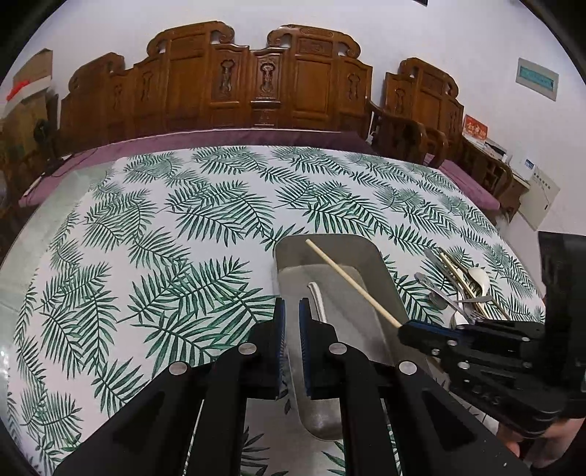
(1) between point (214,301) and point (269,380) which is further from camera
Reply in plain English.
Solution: Out of point (214,301) and point (269,380), the one further from the camera is point (214,301).
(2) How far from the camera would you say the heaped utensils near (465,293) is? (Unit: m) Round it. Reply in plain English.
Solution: The estimated depth of the heaped utensils near (465,293) from the camera is 0.28 metres.
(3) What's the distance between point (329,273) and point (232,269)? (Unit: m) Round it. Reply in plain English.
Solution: The segment joining point (329,273) and point (232,269) has a length of 0.12 metres.
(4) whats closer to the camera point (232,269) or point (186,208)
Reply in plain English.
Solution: Between point (232,269) and point (186,208), the lens is nearest to point (232,269).
